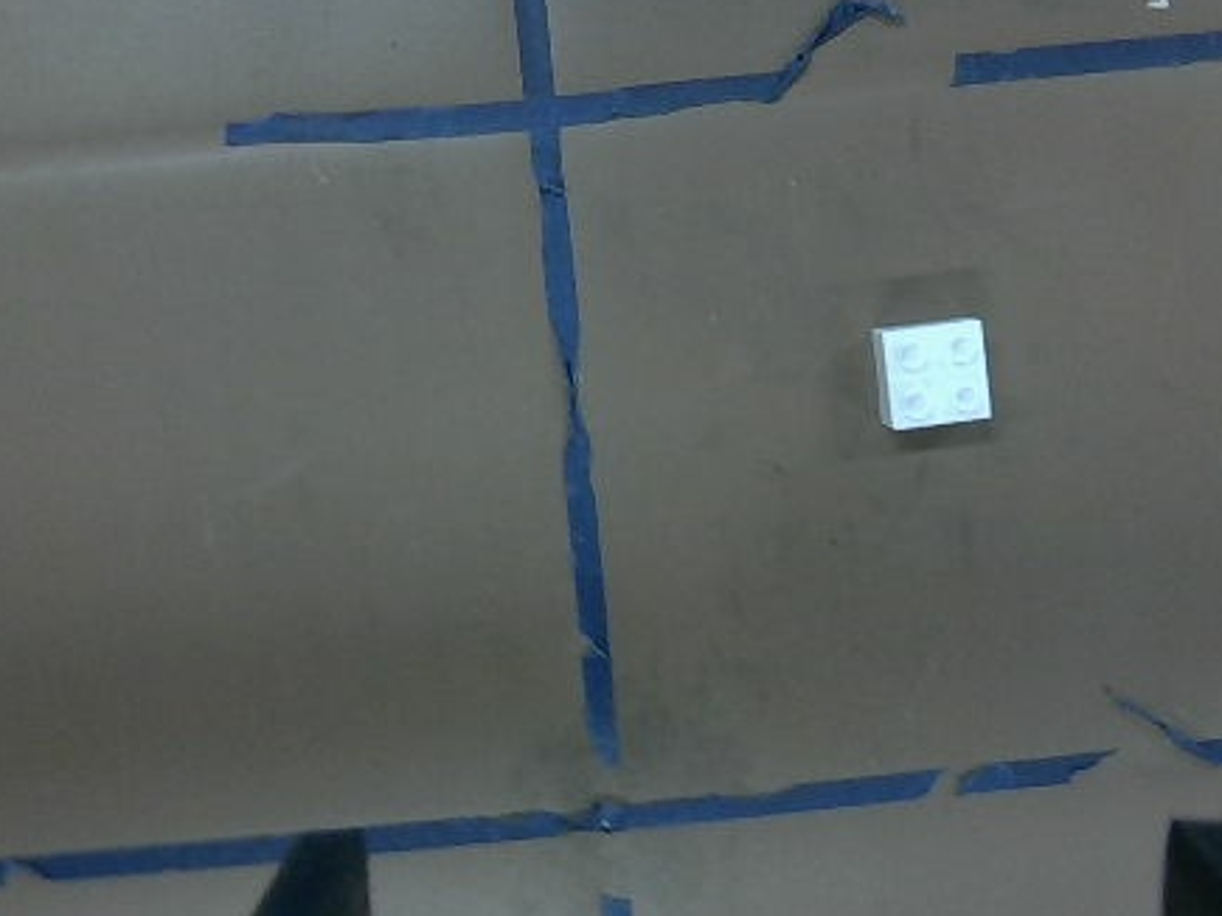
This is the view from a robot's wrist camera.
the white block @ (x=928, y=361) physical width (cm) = 3
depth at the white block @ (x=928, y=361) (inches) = 16
